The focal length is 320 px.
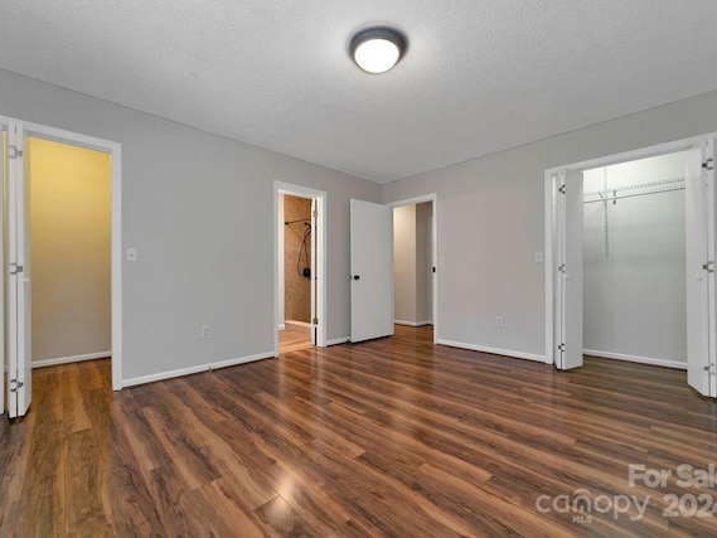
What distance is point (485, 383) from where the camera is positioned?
2.89 metres

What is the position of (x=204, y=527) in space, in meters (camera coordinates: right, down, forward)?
(-0.60, 1.01, 1.25)

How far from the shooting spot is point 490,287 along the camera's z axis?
13.1 ft

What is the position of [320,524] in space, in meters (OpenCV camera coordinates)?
(-0.15, 1.01, 1.27)

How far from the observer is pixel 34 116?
7.83 ft

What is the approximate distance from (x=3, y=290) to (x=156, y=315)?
100 cm

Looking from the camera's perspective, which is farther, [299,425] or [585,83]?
[585,83]

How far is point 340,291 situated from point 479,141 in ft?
8.41

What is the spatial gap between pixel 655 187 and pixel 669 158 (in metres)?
0.31

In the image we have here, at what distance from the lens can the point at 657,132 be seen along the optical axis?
289 centimetres

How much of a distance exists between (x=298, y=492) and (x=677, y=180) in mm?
4495

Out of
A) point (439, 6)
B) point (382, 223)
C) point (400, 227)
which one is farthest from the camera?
point (400, 227)

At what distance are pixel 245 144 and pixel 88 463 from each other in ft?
10.1

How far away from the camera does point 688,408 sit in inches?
91.8

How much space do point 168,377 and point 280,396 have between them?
1215 mm

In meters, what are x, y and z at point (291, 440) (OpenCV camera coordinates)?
(-0.40, 1.02, 1.91)

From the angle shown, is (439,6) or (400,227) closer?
(439,6)

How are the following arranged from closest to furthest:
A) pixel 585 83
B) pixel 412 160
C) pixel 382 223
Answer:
pixel 585 83 → pixel 412 160 → pixel 382 223

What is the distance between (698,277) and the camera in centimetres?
262

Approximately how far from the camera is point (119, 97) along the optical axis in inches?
104

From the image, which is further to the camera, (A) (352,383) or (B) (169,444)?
(A) (352,383)

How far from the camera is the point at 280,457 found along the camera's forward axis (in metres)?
1.72

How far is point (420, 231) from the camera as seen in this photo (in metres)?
6.26
